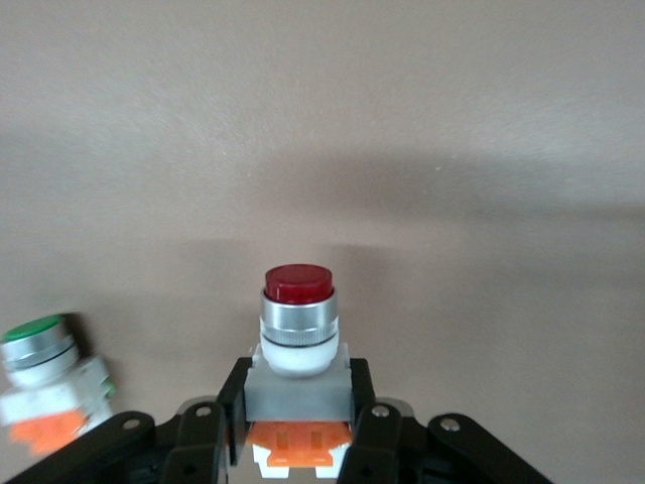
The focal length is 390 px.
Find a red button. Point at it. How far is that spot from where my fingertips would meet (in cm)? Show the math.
Where the fingertips would meet: at (301, 394), depth ~ 16.4 cm
Red button: at (294, 282), depth ~ 12.8 cm
Forward = object depth - fingertip depth = 12.8 - 16.4 = -3.6 cm
Right of the fingertips ~ 0.0 cm
Down from the fingertips ~ -5.0 cm
Straight-line distance = sqrt(forward**2 + right**2 + down**2) = sqrt((-3.6)**2 + 0.0**2 + (-5.0)**2) = 6.2 cm
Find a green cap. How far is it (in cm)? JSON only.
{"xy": [41, 325], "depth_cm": 19.5}
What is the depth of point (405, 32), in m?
0.182
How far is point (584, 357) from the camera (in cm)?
22.3
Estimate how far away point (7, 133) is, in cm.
18.7
